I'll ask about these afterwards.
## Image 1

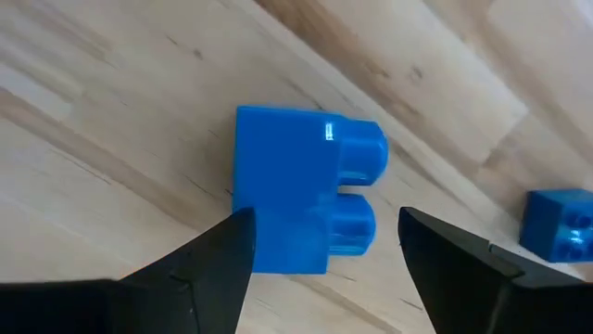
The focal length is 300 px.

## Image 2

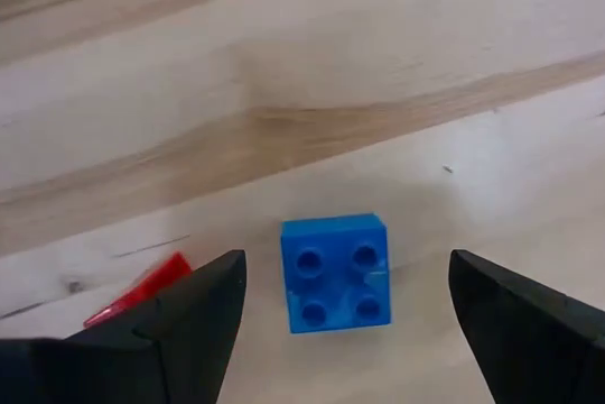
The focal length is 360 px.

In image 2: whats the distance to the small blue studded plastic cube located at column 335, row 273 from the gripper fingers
6 millimetres
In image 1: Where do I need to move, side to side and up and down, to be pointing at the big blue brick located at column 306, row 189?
9 millimetres left; 9 millimetres up
